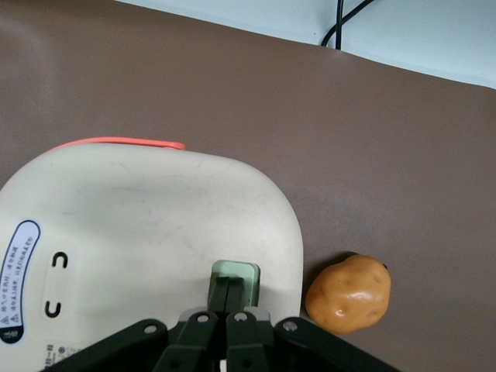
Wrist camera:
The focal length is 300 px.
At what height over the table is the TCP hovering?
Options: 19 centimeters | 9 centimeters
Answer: 19 centimeters
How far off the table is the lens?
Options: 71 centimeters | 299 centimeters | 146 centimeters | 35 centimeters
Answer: 35 centimeters
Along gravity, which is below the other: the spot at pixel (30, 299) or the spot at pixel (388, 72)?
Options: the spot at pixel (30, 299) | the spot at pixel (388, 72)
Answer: the spot at pixel (388, 72)
